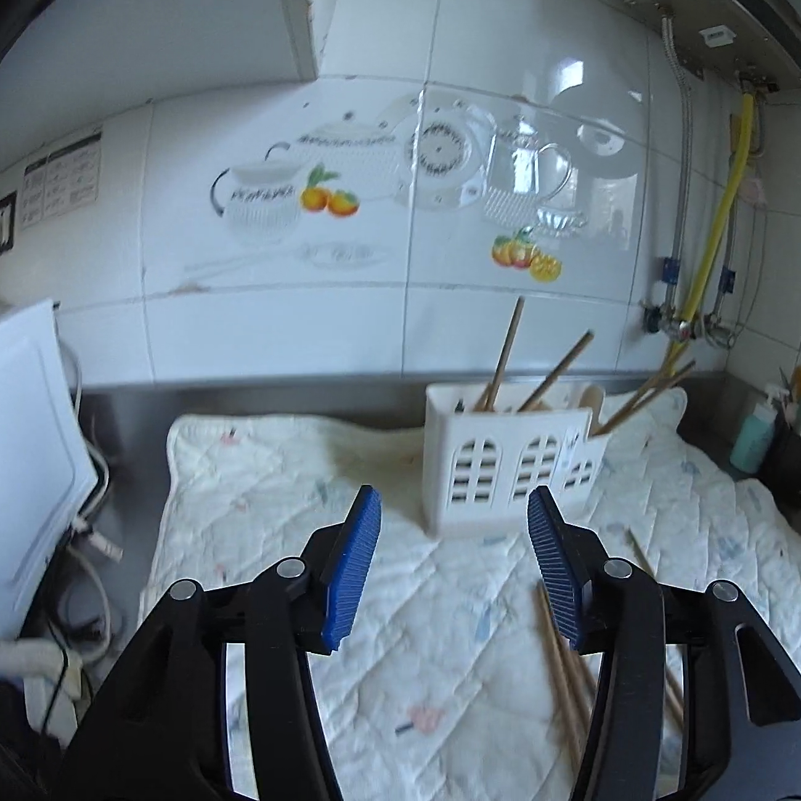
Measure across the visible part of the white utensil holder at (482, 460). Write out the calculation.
Actual size ≈ 14.6 cm
Edge pixels: (514, 384), (517, 525)
Size in pixels = √((517 − 514)² + (525 − 384)²) = 141 px
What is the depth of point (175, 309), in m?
0.35
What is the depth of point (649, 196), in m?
0.45
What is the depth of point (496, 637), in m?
0.26
